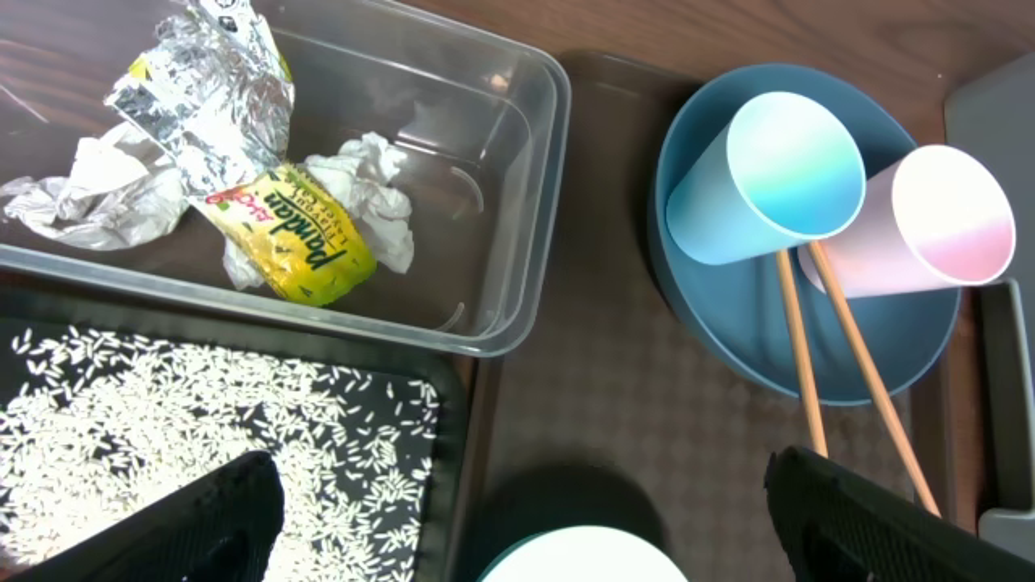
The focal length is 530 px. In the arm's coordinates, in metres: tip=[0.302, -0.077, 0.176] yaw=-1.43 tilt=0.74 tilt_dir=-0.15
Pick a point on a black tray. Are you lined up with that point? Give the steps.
Black tray: pixel (34, 306)
Where the gripper would land if lowered straight down: (427, 442)
Offset right in the picture ≈ -0.181 m
Offset up in the picture ≈ 0.058 m
Picture right, in the arm's axes = (cos(yaw), sin(yaw)) = (cos(-1.43), sin(-1.43)) = (0.140, -0.990)
Picture up, in the arm's axes = (-sin(yaw), cos(yaw)) = (0.990, 0.140)
Move = offset right · picture right + offset up · picture up = -0.181 · (0.140, -0.990) + 0.058 · (0.990, 0.140) = (0.032, 0.187) m
New position = tip + move = (0.302, -0.077) + (0.032, 0.187) = (0.334, 0.110) m
Distance to move = √(0.032² + 0.187²) = 0.190 m
Lined up (within 0.02 m)? 0.190 ≥ 0.02, so no
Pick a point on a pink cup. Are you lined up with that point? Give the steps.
Pink cup: pixel (929, 240)
Where the gripper would land if lowered straight down: (427, 442)
Offset right in the picture ≈ 0.272 m
Offset up in the picture ≈ 0.115 m
Picture right, in the arm's axes = (cos(yaw), sin(yaw)) = (cos(-1.43), sin(-1.43)) = (0.140, -0.990)
Picture up, in the arm's axes = (-sin(yaw), cos(yaw)) = (0.990, 0.140)
Move = offset right · picture right + offset up · picture up = 0.272 · (0.140, -0.990) + 0.115 · (0.990, 0.140) = (0.152, -0.253) m
New position = tip + move = (0.302, -0.077) + (0.152, -0.253) = (0.454, -0.330) m
Distance to move = √(0.152² + (-0.253)²) = 0.295 m
Lined up (within 0.02 m)? 0.295 ≥ 0.02, so no
